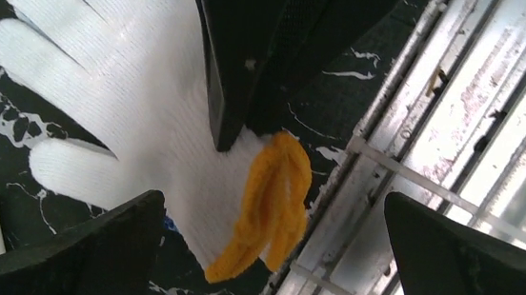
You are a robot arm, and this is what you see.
1. tool tip to the white glove near column 112, row 55, distance please
In inches, please.
4.9 in.
